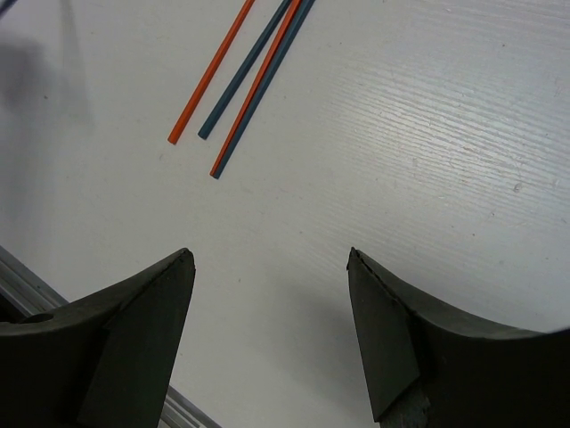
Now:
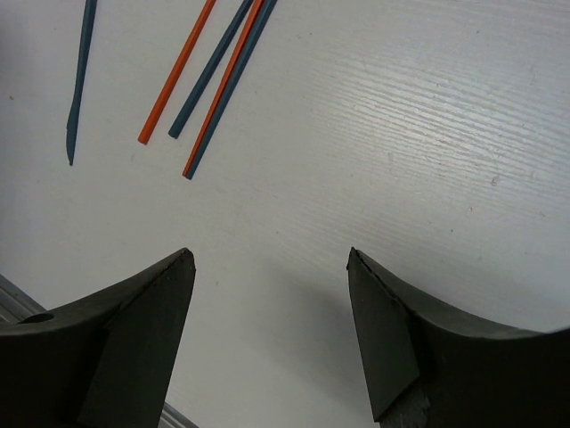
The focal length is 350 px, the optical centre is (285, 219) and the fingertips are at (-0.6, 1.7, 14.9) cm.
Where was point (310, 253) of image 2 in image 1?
[333, 254]
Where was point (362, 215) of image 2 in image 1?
[386, 218]
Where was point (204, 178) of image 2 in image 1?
[231, 178]
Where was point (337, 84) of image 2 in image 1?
[364, 91]
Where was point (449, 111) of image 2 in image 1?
[474, 119]
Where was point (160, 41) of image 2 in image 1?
[194, 46]
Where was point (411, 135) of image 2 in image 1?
[436, 141]
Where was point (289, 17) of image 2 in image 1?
[320, 27]
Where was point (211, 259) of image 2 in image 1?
[234, 256]
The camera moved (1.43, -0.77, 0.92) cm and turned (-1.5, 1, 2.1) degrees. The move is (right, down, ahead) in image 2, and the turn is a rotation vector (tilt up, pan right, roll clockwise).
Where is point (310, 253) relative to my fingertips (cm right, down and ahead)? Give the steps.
Match in image 1: (333, 254)
Lens distortion: small
With the camera's turn undone = (333, 254) rotated by (1.5, -1, -2.1) degrees = (328, 243)
Disparity in x = 328 − 310 = 18 px
Pixels from centre = 328 − 285 = 43 px
Depth = (focal length × move right − pixels from centre × move ahead) ÷ disparity = (350 × 1.43 − 43 × 0.92) ÷ 18 = (500.5 − 39.56) ÷ 18 = 460.94 ÷ 18 = 25.6 cm
Right of the camera = (x − centre x) × depth ÷ focal length = (310 − 285) × 25.6 ÷ 350 = 1.8 cm
Down from the camera = (y − centre y) × depth ÷ focal length = (253 − 219) × 25.6 ÷ 350 = 2.5 cm
Offset = (right, down, depth) − fingertips = (1.8, 2.5, 25.6) − (-0.6, 1.7, 14.9) = (2.4, 0.8, 10.7) cm
Between the fingers? no
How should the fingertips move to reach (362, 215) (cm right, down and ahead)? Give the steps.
Match in image 1: (386, 218)
Lens distortion: small
With the camera's turn undone = (386, 218) rotated by (1.5, -1, -2.1) degrees = (379, 205)
Disparity in x = 379 − 362 = 17 px
Pixels from centre = 379 − 285 = 94 px
Depth = (focal length × move right − pixels from centre × move ahead) ÷ disparity = (350 × 1.43 − 94 × 0.92) ÷ 17 = (500.5 − 86.48) ÷ 17 = 414.02 ÷ 17 = 24.4 cm
Right of the camera = (x − centre x) × depth ÷ focal length = (362 − 285) × 24.4 ÷ 350 = 5.4 cm
Down from the camera = (y − centre y) × depth ÷ focal length = (215 − 219) × 24.4 ÷ 350 = -0.3 cm
Offset = (right, down, depth) − fingertips = (5.4, -0.3, 24.4) − (-0.6, 1.7, 14.9) = (6.0, -2.0, 9.5) cm
Between the fingers? no
